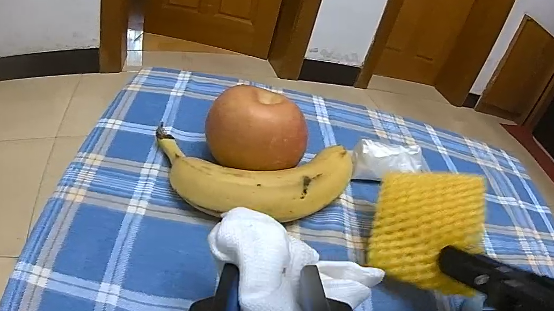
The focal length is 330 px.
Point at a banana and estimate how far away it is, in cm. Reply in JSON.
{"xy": [289, 194], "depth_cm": 20.5}
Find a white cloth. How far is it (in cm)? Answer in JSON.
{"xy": [250, 240], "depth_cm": 11.1}
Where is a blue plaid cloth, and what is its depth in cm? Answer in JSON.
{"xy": [113, 264], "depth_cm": 17.4}
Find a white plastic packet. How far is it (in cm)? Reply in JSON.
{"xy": [375, 157], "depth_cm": 26.4}
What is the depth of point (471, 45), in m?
1.83
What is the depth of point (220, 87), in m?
0.34
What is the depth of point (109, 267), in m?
0.17
